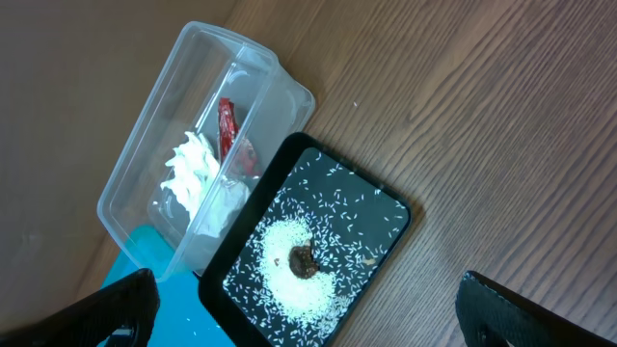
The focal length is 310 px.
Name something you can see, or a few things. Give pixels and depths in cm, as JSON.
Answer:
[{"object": "black tray", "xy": [387, 208], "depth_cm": 37.2}]

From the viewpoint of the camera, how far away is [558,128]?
31.1 centimetres

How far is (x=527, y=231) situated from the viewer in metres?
0.310

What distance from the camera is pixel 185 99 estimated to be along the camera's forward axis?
487 mm

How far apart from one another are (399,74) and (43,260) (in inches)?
26.04

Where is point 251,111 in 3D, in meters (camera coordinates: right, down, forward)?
(-0.062, -0.069, 0.357)

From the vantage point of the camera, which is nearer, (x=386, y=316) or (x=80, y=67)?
(x=386, y=316)

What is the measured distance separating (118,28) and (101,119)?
5.61 inches

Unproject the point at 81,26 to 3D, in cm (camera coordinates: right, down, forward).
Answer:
(-29.6, -19.2, 40.9)

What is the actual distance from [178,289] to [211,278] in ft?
0.282

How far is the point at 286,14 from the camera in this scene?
49.6 centimetres

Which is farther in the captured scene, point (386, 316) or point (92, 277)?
point (92, 277)

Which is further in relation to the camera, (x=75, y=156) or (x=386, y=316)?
(x=75, y=156)

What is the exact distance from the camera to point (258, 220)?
448 mm

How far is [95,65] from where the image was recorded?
1.462ft

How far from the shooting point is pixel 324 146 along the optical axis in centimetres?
42.5

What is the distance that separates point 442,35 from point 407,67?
55 millimetres

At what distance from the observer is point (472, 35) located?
0.363 m
